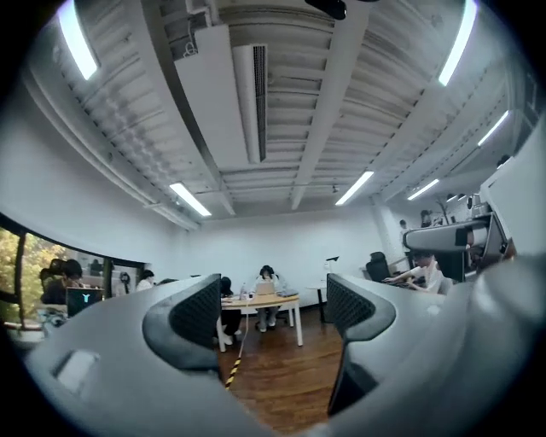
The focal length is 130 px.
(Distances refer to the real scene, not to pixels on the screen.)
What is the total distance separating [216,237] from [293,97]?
308.5 cm

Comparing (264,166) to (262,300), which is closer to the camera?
(262,300)

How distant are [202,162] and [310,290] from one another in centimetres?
334.3

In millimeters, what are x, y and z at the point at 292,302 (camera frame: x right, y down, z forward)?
(235, 1117, 1447)

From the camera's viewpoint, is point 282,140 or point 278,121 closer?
point 278,121

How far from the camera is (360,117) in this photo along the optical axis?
134.8cm

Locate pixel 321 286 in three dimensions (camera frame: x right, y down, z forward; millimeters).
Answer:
(917, 1378, 2217)

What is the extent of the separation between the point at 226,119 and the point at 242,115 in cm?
16.6

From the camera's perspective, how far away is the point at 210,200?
107.90 inches

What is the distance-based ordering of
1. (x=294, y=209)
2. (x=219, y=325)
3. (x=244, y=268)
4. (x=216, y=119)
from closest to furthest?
(x=216, y=119) → (x=219, y=325) → (x=244, y=268) → (x=294, y=209)

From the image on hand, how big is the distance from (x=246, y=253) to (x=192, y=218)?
5.527 feet

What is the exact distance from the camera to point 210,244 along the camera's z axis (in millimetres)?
2897

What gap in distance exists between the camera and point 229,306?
136.3 centimetres

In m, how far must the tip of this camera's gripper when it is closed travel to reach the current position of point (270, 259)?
2.982

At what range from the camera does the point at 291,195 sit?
3.117 m

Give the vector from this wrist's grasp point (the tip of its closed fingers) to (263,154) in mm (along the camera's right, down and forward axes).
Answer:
(-145, -849, 1460)

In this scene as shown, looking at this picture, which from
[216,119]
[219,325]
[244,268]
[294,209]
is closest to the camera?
[216,119]

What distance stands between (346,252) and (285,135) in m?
3.166

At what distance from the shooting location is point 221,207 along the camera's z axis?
10.314ft

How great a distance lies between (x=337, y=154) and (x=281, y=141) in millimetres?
1096

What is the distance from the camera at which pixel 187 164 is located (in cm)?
178.0

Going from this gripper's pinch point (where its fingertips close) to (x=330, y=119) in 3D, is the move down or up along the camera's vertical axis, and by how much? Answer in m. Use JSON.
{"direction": "up", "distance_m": 1.103}

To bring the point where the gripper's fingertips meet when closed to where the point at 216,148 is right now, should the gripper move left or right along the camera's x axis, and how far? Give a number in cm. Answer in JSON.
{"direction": "left", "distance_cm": 68.3}

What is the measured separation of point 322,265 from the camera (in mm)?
2973

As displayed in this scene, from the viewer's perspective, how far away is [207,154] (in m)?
1.596

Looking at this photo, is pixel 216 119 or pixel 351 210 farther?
pixel 351 210

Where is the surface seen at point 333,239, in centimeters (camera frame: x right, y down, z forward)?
(160.3, 64.4, 320.4)
